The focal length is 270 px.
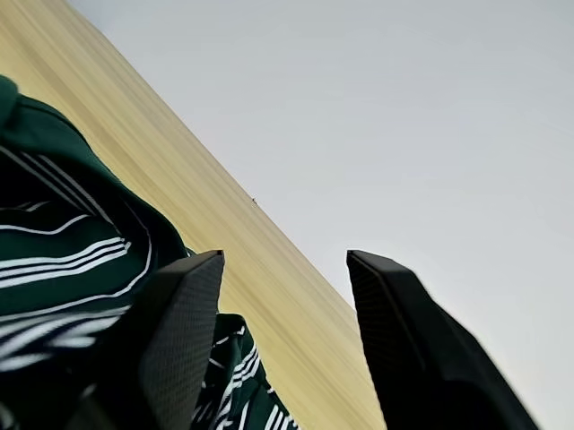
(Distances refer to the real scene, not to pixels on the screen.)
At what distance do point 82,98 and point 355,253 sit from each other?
1.222 feet

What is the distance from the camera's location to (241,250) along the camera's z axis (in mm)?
367

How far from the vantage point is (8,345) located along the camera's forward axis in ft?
0.296

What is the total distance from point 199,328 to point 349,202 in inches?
26.94

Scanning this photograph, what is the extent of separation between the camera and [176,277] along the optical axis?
0.237 feet

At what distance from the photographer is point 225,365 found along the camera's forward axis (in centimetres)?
17.1

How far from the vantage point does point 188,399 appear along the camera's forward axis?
0.075 metres

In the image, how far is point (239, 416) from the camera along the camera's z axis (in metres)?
0.155

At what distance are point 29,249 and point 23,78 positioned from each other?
0.685 feet

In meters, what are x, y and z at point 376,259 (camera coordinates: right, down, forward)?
(0.027, 0.009, 0.085)

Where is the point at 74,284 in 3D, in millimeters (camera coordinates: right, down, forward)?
(-103, 26, 131)

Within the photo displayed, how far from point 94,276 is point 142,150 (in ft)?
0.829

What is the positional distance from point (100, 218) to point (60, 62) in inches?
12.16

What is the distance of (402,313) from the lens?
0.062m

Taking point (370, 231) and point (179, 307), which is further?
point (370, 231)

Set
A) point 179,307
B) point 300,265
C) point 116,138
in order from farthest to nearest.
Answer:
point 300,265, point 116,138, point 179,307

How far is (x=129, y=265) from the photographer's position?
0.171 m

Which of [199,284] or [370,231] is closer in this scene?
[199,284]

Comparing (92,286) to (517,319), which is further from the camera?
(517,319)

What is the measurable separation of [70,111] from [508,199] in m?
0.846

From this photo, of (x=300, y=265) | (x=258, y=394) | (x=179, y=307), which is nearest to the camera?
(x=179, y=307)

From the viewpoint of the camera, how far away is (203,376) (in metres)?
0.086

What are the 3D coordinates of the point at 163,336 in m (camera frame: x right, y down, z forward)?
(-0.027, 0.023, 0.060)
